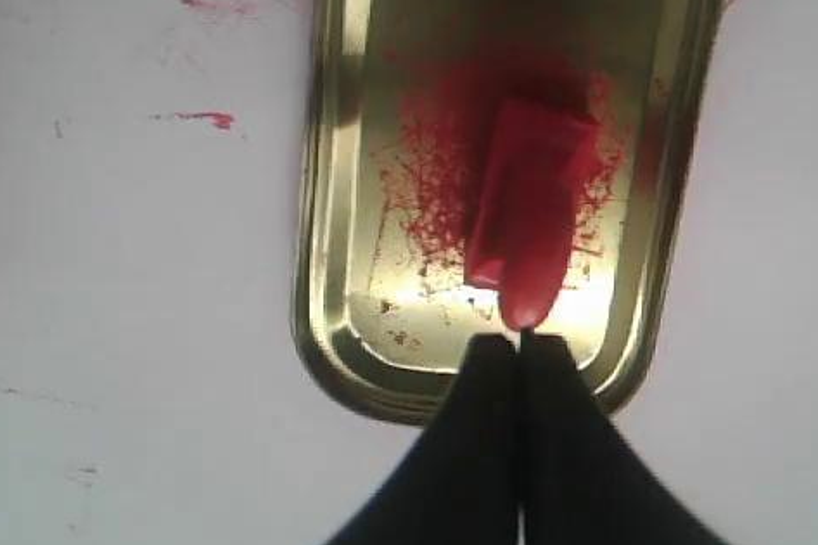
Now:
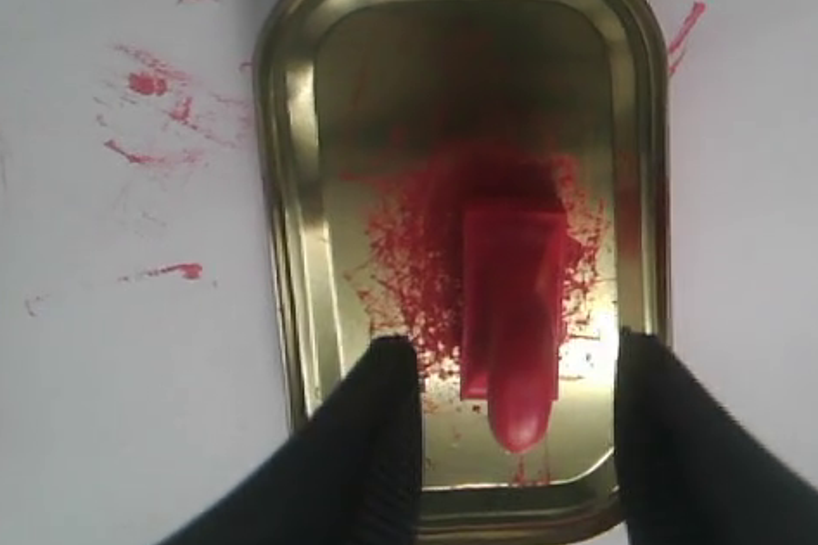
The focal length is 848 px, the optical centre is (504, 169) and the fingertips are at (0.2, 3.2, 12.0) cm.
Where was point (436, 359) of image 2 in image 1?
[442, 247]
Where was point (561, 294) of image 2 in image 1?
[576, 206]
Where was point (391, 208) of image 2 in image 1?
[427, 94]
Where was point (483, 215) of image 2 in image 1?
[517, 115]
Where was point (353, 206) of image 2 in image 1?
[391, 86]
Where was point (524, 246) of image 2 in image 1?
[552, 151]
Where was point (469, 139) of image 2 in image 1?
[515, 40]
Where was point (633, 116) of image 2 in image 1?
[677, 46]
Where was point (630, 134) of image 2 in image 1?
[670, 63]
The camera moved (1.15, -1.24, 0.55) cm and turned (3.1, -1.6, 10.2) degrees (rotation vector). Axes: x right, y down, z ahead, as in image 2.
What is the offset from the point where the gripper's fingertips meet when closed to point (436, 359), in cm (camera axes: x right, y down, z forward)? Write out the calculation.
Match in image 1: (442, 247)
Lens distortion: small
With the camera's turn undone = (442, 247) rotated by (-3.1, 1.6, -10.2) degrees = (484, 301)
Parallax in y = 301 − 359 = -58 px
Pixels from centre = 301 − 169 = 132 px
Depth = (focal length × move down − pixels from centre × move ahead) / parallax = (848 × (-1.24) − 132 × 0.55) / (-58) = (-1051.52 − 72.6) / (-58) = -1124.12 / (-58) = 19.4 cm
Right of the camera = (x − centre x) × depth / focal length = (436 − 504) × 19.4 / 848 = -1.6 cm
Down from the camera = (y − centre y) × depth / focal length = (359 − 169) × 19.4 / 848 = 4.3 cm
From the fingertips = (right, down, depth) − fingertips = (-1.6, 4.3, 19.4) − (0.2, 3.2, 12.0) = (-1.8, 1.1, 7.4) cm
Would the fingertips close on that exact spot? no
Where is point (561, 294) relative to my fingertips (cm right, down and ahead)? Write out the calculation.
Match in image 1: (576, 206)
Lens distortion: small
With the camera's turn undone = (576, 206) rotated by (-3.1, 1.6, -10.2) degrees = (610, 236)
Parallax in y = 236 − 294 = -58 px
Pixels from centre = 236 − 169 = 67 px
Depth = (focal length × move down − pixels from centre × move ahead) / parallax = (848 × (-1.24) − 67 × 0.55) / (-58) = (-1051.52 − 36.85) / (-58) = -1088.37 / (-58) = 18.8 cm
Right of the camera = (x − centre x) × depth / focal length = (561 − 504) × 18.8 / 848 = 1.3 cm
Down from the camera = (y − centre y) × depth / focal length = (294 − 169) × 18.8 / 848 = 2.8 cm
From the fingertips = (right, down, depth) − fingertips = (1.3, 2.8, 18.8) − (0.2, 3.2, 12.0) = (1.1, -0.4, 6.8) cm
Would the fingertips close on that exact spot? no
